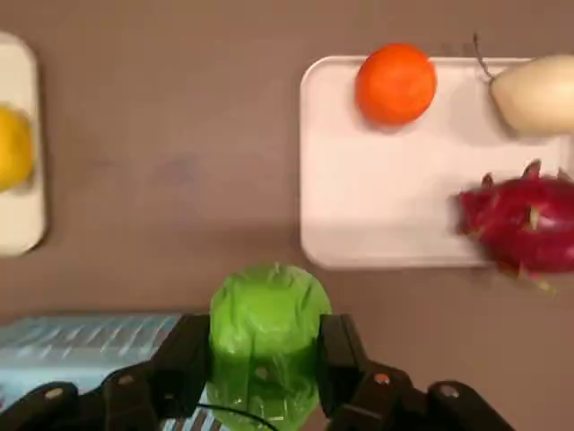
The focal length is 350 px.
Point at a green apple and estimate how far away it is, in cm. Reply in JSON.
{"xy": [267, 334], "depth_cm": 12.1}
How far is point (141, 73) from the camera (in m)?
0.360
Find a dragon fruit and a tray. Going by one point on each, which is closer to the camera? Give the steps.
Dragon fruit: at (523, 224), depth ~ 30.6 cm
Tray: at (395, 211), depth ~ 38.2 cm
Compare the depths: 30.6 < 38.2
Closer to the camera: dragon fruit
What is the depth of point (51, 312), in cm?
37.7
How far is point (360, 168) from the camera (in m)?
0.376
